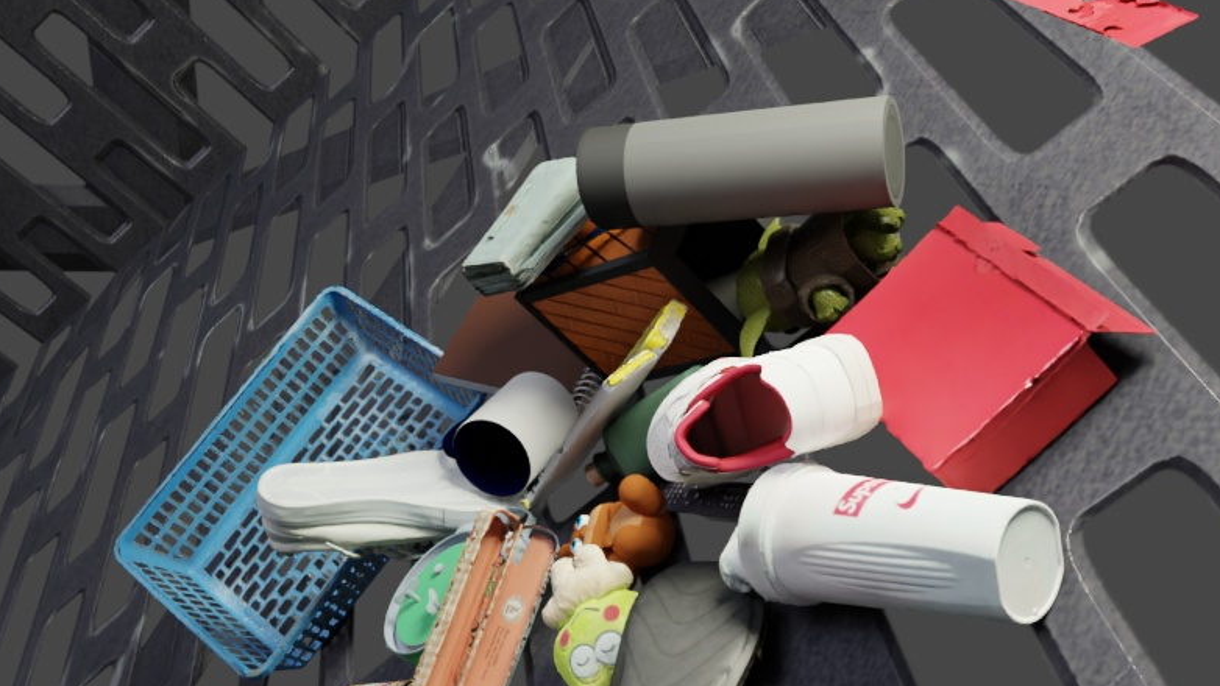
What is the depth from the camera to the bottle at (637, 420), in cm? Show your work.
Edges: (690, 371), (592, 483)
Actual size parallel to the image plane ≈ 12.2 cm
Size in pixels = √((690 - 592)² + (483 - 371)²) = 149 px
Focal length ≈ 1430 px
Distance from the camera = focal length × actual size / size in pixels = 1430 × 12.2 / 149 = 117.1 cm
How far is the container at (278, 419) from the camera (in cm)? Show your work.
Edges: (427, 341), (188, 629)
Actual size parallel to the image plane ≈ 37.9 cm
Size in pixels = √((427 - 188)² + (629 - 341)²) = 374 px
Distance from the camera = focal length × actual size / size in pixels = 1430 × 37.9 / 374 = 144.9 cm
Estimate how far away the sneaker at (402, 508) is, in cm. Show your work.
Edges: (262, 524), (516, 498)
Actual size parallel to the image plane ≈ 23.4 cm
Size in pixels = √((516 - 262)² + (524 - 498)²) = 255 px
Distance from the camera = focal length × actual size / size in pixels = 1430 × 23.4 / 255 = 131.2 cm
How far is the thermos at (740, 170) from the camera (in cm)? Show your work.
Edges: (577, 184), (904, 149)
Actual size parallel to the image plane ≈ 25.3 cm
Size in pixels = √((904 - 577)² + (184 - 149)²) = 329 px
Distance from the camera = focal length × actual size / size in pixels = 1430 × 25.3 / 329 = 110.0 cm
